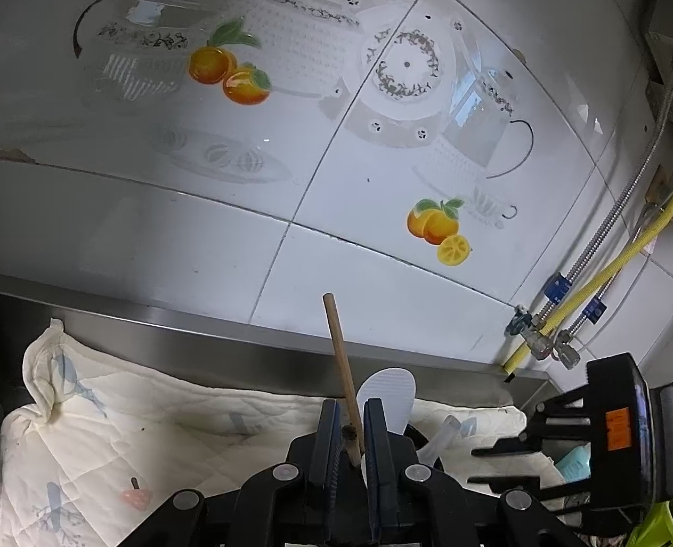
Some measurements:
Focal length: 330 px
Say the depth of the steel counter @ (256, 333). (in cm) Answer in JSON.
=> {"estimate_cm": 30.4}
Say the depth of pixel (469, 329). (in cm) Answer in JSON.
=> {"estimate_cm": 43.0}
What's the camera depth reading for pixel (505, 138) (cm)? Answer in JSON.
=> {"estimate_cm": 28.4}
